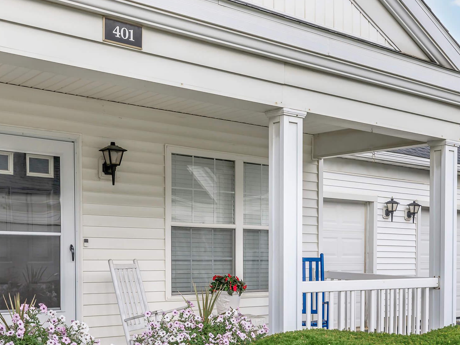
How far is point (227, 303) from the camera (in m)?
5.445
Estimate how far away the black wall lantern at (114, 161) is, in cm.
512.9
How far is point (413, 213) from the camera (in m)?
9.180
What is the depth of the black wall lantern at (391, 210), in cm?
889.1
